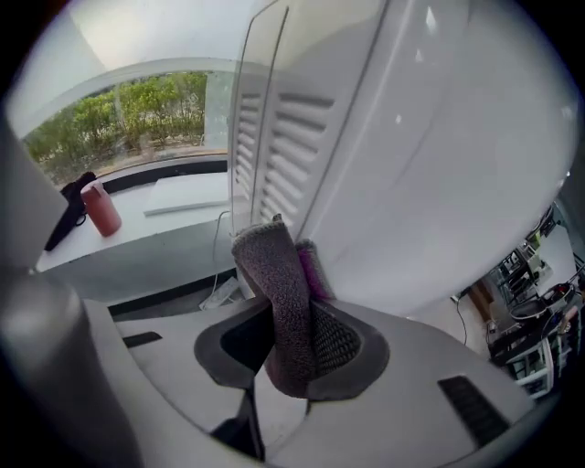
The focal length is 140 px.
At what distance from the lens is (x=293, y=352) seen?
86mm

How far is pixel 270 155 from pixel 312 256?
0.087 meters

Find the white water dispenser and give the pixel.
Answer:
[384,183]

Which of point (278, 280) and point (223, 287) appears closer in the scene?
point (278, 280)

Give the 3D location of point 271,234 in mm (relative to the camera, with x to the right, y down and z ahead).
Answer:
(-15, 2, 91)

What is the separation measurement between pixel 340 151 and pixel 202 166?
575 mm

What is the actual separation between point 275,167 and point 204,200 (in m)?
0.353

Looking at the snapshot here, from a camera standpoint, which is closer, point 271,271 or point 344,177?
point 344,177

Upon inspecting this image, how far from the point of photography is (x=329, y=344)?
75mm

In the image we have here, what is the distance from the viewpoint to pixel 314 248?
0.092m

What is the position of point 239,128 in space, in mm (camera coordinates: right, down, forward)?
(-63, -120, 134)

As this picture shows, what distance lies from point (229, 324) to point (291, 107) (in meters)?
0.135

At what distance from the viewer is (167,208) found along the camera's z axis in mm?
299

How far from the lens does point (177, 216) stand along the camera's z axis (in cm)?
30.6

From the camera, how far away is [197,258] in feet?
1.234

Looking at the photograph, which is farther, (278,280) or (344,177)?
(278,280)

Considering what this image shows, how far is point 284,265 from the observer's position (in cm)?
8.9

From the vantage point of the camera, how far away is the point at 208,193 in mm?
383
